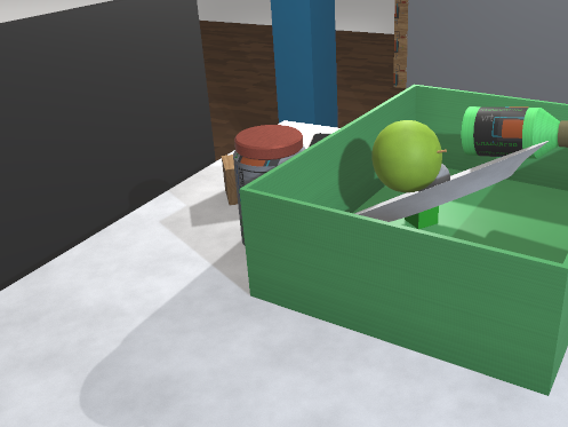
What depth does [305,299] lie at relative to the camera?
60.7cm

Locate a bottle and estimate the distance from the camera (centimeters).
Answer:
(513, 131), 69.6 centimeters

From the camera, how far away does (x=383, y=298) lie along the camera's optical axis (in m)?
0.550

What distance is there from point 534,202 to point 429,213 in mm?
158

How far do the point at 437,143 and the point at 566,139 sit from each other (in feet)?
0.510

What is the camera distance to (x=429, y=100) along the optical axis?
875 mm

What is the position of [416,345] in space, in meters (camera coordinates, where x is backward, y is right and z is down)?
(-0.550, 0.117, 0.116)

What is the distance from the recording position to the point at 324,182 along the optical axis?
71.7 centimetres

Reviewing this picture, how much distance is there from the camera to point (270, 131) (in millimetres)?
701

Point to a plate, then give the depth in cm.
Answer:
(450, 188), 56.4 cm

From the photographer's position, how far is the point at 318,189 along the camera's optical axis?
27.94 inches

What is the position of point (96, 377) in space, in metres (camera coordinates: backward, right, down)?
(-0.560, -0.158, 0.139)

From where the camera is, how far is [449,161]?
89.6 cm

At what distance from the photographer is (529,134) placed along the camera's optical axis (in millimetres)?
686

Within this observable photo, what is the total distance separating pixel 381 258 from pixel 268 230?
0.119m
